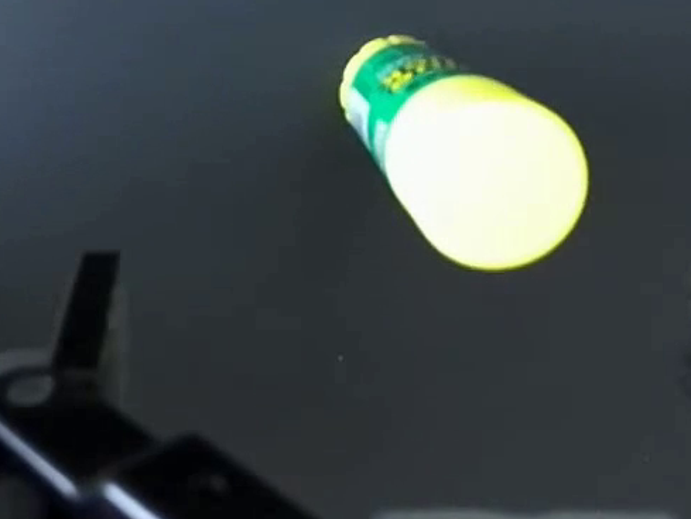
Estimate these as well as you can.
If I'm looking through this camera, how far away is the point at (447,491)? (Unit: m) 0.329
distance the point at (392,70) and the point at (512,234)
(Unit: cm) 6.9
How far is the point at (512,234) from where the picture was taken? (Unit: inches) 7.2
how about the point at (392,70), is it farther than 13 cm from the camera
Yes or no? Yes
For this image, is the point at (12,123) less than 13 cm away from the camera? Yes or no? No
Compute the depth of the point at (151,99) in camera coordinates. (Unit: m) 0.283
